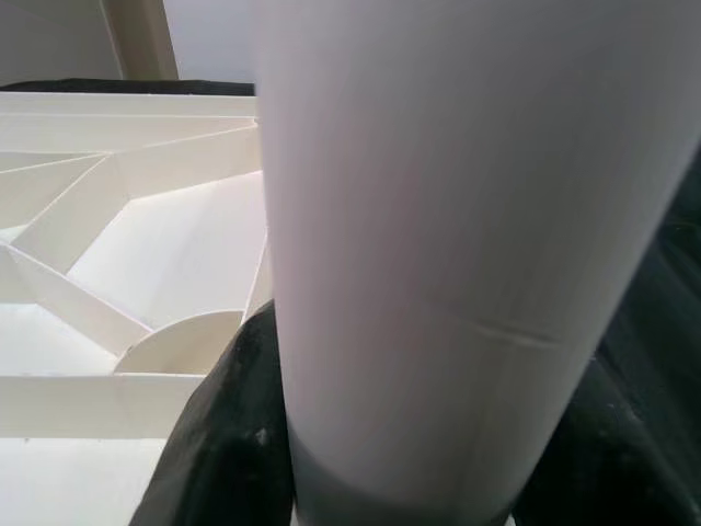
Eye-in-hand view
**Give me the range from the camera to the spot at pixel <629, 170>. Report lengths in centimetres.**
roughly 4.5 cm

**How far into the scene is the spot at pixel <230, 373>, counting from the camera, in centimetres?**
roughly 6.1 cm

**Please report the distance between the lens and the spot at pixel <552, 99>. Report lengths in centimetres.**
roughly 4.1 cm

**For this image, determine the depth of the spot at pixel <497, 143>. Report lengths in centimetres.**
roughly 4.3 cm

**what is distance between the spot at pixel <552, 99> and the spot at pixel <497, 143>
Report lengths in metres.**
roughly 0.006 m

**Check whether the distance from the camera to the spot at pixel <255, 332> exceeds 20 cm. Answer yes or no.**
no

